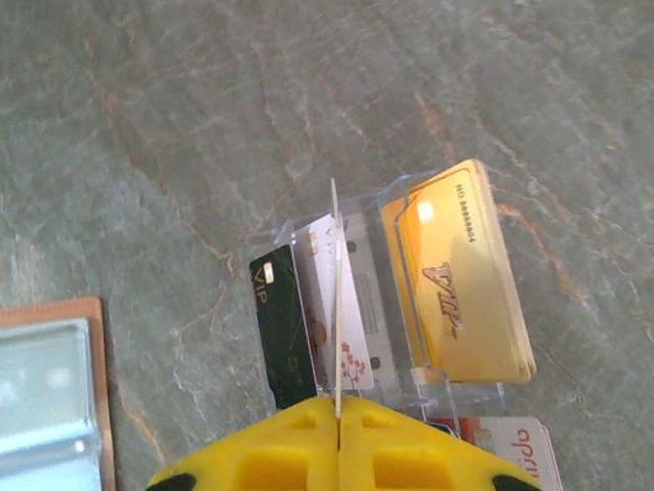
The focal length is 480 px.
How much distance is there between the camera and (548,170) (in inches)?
12.82

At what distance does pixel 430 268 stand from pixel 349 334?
0.167 feet

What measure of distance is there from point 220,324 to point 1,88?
201 mm

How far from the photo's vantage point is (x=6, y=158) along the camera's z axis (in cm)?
29.6

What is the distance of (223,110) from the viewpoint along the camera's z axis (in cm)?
31.3

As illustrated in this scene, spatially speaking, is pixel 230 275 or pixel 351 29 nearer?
pixel 230 275

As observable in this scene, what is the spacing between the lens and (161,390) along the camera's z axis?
0.28m

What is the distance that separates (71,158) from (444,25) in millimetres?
265

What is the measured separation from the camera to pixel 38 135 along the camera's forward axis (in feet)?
0.98

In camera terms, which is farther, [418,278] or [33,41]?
[33,41]

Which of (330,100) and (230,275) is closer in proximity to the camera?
(230,275)

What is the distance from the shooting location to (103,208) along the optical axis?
0.969ft

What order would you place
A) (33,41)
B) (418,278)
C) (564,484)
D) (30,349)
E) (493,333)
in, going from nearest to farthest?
1. (493,333)
2. (418,278)
3. (30,349)
4. (564,484)
5. (33,41)

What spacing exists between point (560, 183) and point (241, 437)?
1.025ft

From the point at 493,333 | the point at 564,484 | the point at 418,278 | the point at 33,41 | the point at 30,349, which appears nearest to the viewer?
the point at 493,333

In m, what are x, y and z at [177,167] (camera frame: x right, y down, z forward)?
(-0.093, -0.049, 0.304)

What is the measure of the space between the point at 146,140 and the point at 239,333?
13.4 cm

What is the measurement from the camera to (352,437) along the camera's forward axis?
0.243 feet

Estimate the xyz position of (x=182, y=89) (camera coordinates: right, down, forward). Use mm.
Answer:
(-93, -101, 313)

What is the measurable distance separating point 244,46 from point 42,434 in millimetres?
260

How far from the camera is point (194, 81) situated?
31.5 centimetres

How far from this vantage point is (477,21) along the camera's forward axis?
1.122 feet

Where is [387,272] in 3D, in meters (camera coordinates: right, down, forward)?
(0.030, 0.013, 0.235)
